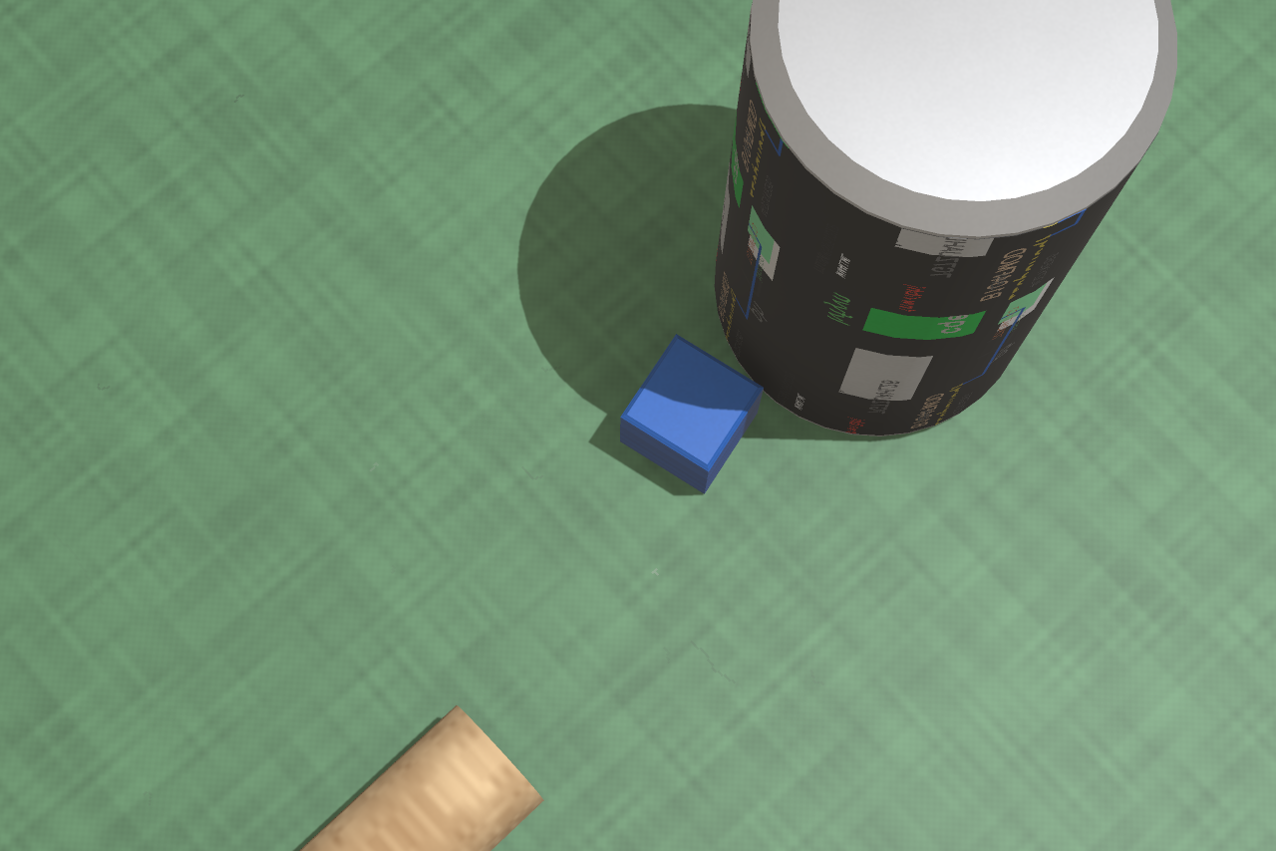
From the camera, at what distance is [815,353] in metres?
0.361

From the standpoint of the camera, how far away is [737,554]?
39.8 centimetres

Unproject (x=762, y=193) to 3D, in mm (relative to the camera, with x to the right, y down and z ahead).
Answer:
(21, -38, 323)

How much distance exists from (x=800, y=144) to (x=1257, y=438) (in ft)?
0.524

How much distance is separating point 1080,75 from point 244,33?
0.207 m

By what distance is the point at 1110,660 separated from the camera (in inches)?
15.49

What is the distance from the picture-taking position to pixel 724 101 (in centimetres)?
42.5

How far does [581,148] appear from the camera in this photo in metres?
0.422

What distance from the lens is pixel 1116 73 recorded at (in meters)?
0.294

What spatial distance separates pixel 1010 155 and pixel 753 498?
128 mm

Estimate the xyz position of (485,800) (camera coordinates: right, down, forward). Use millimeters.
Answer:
(-28, 70, 361)

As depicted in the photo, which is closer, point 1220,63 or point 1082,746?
point 1082,746

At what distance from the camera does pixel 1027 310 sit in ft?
1.121

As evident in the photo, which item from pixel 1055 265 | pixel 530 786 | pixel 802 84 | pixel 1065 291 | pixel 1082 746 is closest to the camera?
pixel 802 84

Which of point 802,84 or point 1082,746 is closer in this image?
point 802,84

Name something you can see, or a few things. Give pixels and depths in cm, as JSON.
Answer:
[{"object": "can", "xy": [922, 189], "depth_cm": 28.9}]

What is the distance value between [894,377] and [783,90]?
83 mm

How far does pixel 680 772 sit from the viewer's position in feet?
1.268
